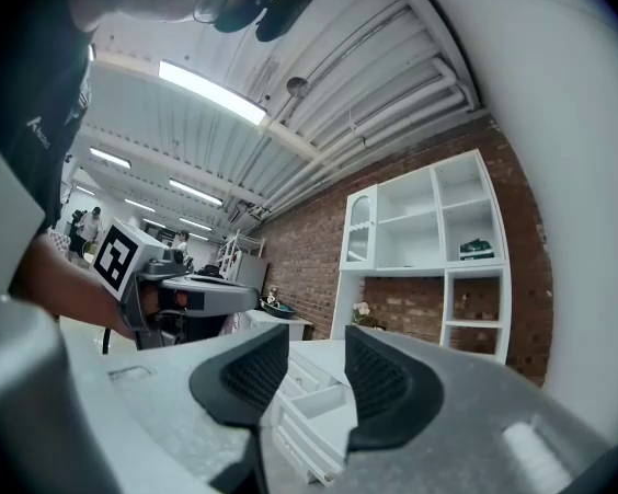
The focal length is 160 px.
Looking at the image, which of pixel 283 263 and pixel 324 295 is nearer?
pixel 324 295

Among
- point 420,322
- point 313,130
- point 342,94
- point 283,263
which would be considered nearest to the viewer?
point 420,322

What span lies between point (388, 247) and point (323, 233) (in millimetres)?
1097

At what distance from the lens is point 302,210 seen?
2829 millimetres

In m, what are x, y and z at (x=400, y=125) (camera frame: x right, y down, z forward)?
(0.809, -1.089, 1.150)

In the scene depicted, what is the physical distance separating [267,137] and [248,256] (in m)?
2.097

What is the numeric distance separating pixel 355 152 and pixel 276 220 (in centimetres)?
250.9

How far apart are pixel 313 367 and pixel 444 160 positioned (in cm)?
136.5

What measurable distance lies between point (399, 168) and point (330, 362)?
171.4 centimetres

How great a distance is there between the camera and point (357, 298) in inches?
52.20

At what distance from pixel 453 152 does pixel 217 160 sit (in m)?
3.604

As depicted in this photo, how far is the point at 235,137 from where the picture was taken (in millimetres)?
2197

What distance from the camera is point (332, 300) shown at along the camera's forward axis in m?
1.692

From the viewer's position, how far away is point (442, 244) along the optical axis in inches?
27.78

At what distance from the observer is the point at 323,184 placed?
238.4cm

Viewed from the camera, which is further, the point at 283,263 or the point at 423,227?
the point at 283,263

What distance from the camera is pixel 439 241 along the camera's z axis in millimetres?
721

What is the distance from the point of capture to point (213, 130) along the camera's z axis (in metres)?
2.088

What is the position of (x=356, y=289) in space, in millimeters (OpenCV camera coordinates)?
(396, 359, 1329)

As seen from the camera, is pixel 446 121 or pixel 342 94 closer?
pixel 446 121

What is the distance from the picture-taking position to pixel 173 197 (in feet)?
14.531

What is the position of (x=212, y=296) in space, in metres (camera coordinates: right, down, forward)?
(-0.101, 0.051, 0.156)

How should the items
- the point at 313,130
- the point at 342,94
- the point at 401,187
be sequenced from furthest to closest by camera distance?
the point at 313,130, the point at 342,94, the point at 401,187
